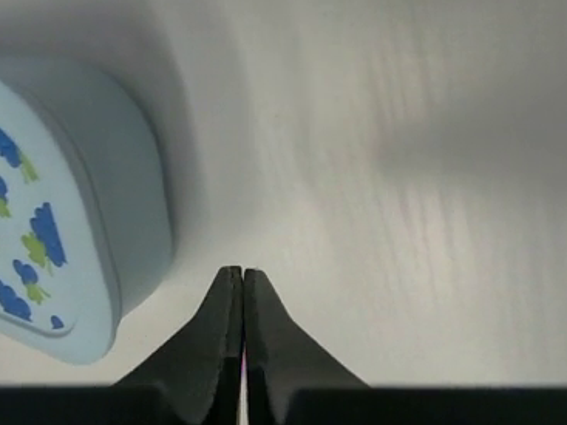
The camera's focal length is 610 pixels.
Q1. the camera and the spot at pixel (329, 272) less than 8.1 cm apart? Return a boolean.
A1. false

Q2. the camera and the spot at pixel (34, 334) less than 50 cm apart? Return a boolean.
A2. true

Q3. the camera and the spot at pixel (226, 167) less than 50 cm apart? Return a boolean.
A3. true

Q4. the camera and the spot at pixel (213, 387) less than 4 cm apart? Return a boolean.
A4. false

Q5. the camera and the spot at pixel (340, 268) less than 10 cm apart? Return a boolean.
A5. false

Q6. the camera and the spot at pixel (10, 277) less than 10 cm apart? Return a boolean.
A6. false

